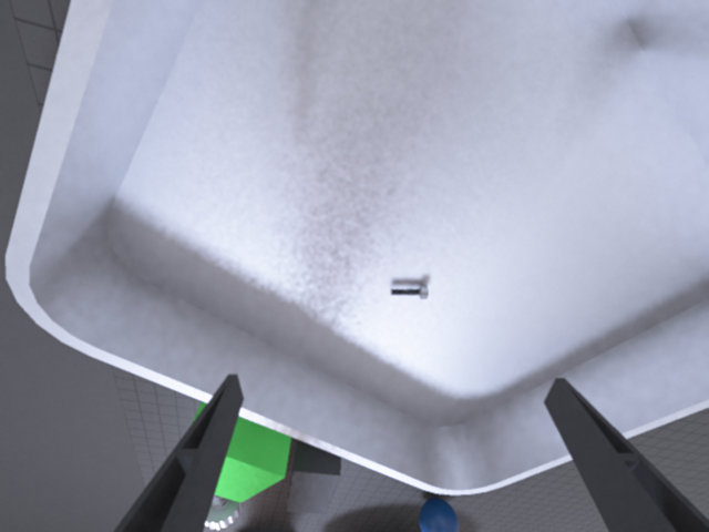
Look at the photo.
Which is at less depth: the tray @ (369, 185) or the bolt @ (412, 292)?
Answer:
The tray.
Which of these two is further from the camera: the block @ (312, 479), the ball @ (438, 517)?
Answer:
The ball.
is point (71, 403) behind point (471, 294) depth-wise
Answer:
Yes.
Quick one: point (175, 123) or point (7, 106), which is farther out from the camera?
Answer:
Point (7, 106).
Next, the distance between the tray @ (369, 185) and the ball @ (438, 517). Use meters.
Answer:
0.348 metres.
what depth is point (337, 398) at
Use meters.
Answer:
0.214 metres.
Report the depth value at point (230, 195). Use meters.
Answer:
0.148 metres.
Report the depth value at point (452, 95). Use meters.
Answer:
0.124 metres.
